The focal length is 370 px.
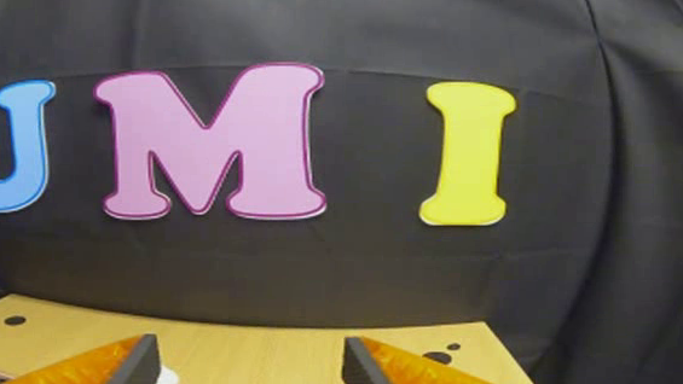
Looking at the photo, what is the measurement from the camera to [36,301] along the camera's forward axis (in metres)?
0.646

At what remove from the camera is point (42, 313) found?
602 millimetres

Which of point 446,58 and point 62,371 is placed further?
point 446,58

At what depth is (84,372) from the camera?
84 mm

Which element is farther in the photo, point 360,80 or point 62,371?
point 360,80

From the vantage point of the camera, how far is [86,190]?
22.51 inches

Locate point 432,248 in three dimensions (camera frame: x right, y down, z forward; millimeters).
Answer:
(174, 113, 665)

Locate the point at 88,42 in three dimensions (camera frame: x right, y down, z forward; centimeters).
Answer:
(-44.6, -34.4, 50.9)

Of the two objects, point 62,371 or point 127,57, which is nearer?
point 62,371

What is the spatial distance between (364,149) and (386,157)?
1.61 inches

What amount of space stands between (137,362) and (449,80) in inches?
25.40

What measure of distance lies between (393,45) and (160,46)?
1.333ft

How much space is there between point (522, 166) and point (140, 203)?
28.81 inches

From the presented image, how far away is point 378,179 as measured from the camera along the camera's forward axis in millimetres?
624

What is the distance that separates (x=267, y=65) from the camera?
564mm

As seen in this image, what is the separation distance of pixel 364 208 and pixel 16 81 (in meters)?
0.769

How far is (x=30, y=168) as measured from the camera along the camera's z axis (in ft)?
1.749

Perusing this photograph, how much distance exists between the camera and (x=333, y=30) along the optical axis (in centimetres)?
57.1

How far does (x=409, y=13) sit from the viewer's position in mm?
578

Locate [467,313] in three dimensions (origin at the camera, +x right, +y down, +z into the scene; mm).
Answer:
(287, 280, 710)

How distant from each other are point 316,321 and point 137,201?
1.426ft
